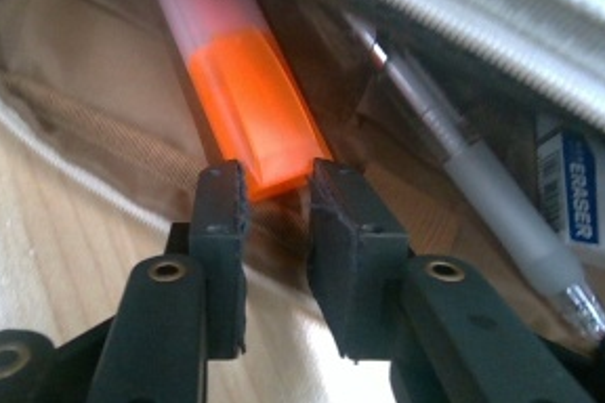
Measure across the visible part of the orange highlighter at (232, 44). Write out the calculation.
True size ≈ 2.4 cm
Opposite edges: (186, 66), (268, 27)
Apparent size = √((268 - 186)² + (66 - 27)²) = 91 px
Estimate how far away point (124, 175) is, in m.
0.11
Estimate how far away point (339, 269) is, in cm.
7.7
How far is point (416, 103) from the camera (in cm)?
12.0
